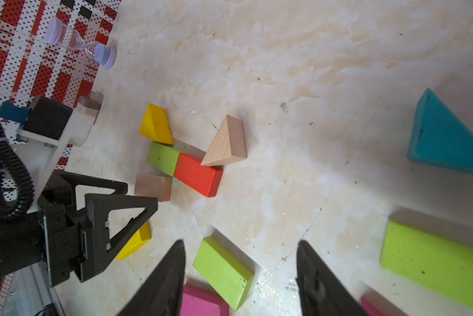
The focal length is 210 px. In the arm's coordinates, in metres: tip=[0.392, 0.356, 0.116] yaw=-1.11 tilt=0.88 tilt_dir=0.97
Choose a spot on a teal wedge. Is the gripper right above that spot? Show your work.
Teal wedge: at (449, 141)
Where the gripper would land: (297, 228)
Error right in the image ≈ 0.100 m
Error up in the image ≈ 0.054 m
Image right, in the arm's axes = (cos(yaw), sin(yaw)) = (cos(-1.11), sin(-1.11)) = (0.445, -0.896)
Image up, in the arm's axes = (-sin(yaw), cos(yaw)) = (0.896, 0.445)
Move = error right · image right + error up · image up = 0.100 · (0.445, -0.896) + 0.054 · (0.896, 0.445) = (0.093, -0.066) m
Goal = tip + move = (0.392, 0.356) + (0.093, -0.066) = (0.485, 0.290) m
Length of the move = √(0.093² + (-0.066)²) = 0.114 m
Lined up (within 0.02 m)? 0.114 ≥ 0.02, so no
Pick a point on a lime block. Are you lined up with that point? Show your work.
Lime block: at (222, 271)
Where the gripper would land: (297, 228)
Error right in the image ≈ -0.072 m
Error up in the image ≈ -0.039 m
Image right, in the arm's axes = (cos(yaw), sin(yaw)) = (cos(-1.11), sin(-1.11)) = (0.445, -0.896)
Image up, in the arm's axes = (-sin(yaw), cos(yaw)) = (0.896, 0.445)
Move = error right · image right + error up · image up = -0.072 · (0.445, -0.896) + (-0.039) · (0.896, 0.445) = (-0.067, 0.047) m
Goal = tip + move = (0.392, 0.356) + (-0.067, 0.047) = (0.325, 0.403) m
Length of the move = √((-0.067)² + 0.047²) = 0.082 m
Lined up (within 0.02 m)? 0.082 ≥ 0.02, so no
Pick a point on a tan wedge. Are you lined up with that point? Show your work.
Tan wedge: at (226, 144)
Where the gripper would land: (297, 228)
Error right in the image ≈ -0.055 m
Error up in the image ≈ 0.071 m
Image right, in the arm's axes = (cos(yaw), sin(yaw)) = (cos(-1.11), sin(-1.11)) = (0.445, -0.896)
Image up, in the arm's axes = (-sin(yaw), cos(yaw)) = (0.896, 0.445)
Move = error right · image right + error up · image up = -0.055 · (0.445, -0.896) + 0.071 · (0.896, 0.445) = (0.039, 0.081) m
Goal = tip + move = (0.392, 0.356) + (0.039, 0.081) = (0.431, 0.437) m
Length of the move = √(0.039² + 0.081²) = 0.090 m
Lined up (within 0.02 m)? 0.090 ≥ 0.02, so no
